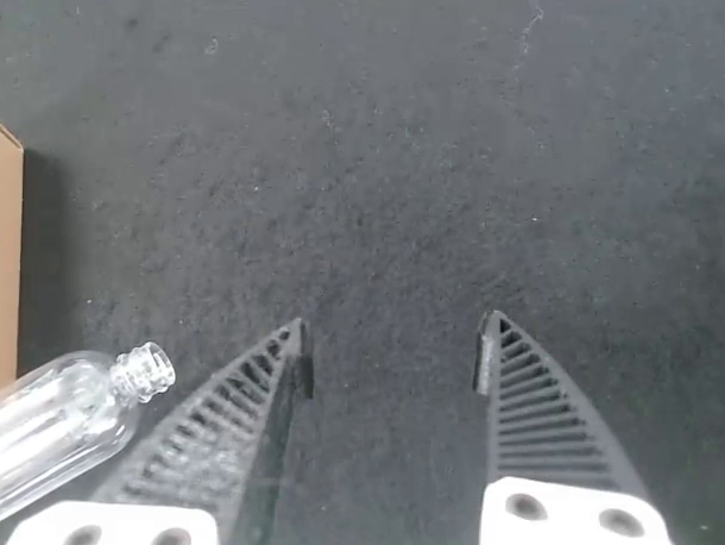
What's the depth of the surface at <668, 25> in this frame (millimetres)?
The camera is 264 mm from the surface at <668, 25>.

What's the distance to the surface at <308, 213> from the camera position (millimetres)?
251 mm from the camera.

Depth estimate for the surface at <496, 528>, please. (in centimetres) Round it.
8 cm from the camera.

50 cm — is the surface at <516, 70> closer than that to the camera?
yes

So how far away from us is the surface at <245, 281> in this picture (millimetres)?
I'd say 241 mm.

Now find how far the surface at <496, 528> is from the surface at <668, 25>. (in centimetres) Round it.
About 27 cm apart.

